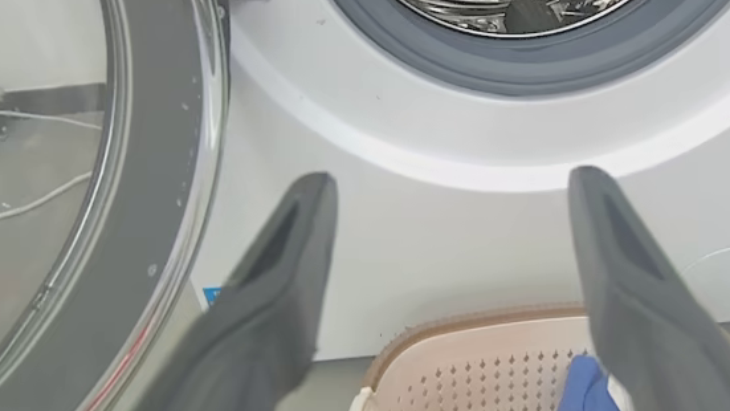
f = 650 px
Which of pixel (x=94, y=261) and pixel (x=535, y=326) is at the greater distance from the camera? pixel (x=535, y=326)
